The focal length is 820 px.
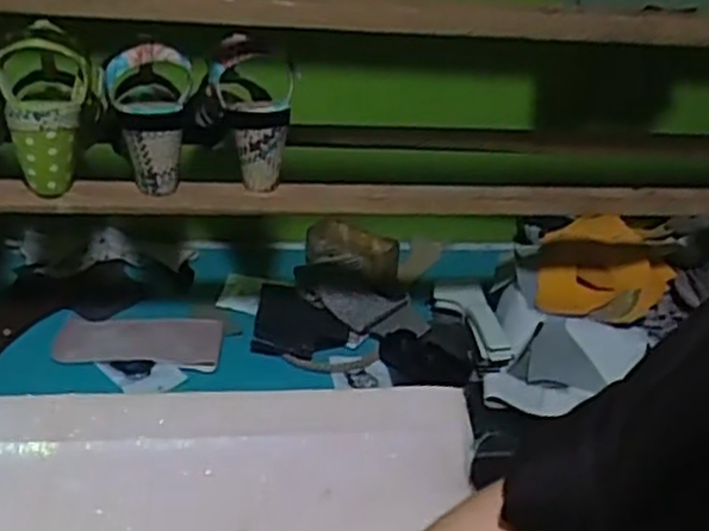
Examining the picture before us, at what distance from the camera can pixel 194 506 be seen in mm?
636

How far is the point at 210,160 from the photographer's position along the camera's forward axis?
0.883 m

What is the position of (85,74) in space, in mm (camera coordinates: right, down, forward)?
(-243, -172, 743)

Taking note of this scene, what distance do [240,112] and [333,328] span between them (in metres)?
0.350

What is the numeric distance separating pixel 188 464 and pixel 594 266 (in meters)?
0.594

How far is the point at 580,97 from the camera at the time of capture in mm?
1099

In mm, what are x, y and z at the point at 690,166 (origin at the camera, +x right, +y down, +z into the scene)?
(429, -127, 1043)

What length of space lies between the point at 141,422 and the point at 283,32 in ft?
1.147

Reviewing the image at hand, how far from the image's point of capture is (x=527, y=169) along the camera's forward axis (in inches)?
40.20

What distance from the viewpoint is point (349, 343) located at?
100.2 cm

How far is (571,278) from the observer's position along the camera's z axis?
3.343 feet

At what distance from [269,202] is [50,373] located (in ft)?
1.128

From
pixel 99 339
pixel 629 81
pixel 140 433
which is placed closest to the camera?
pixel 140 433

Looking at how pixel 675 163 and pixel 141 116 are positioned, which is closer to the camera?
pixel 141 116

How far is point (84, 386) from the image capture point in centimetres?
94.0

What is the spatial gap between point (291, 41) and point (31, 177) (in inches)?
10.37

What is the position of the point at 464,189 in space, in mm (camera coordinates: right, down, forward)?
(111, -77, 833)

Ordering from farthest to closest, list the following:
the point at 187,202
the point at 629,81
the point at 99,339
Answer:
the point at 629,81, the point at 99,339, the point at 187,202

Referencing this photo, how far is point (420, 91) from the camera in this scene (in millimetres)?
978

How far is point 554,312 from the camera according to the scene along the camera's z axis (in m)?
0.972

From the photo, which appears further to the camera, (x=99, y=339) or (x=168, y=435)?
(x=99, y=339)

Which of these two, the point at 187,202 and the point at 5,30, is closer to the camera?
the point at 5,30

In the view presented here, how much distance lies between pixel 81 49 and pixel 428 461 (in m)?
0.469
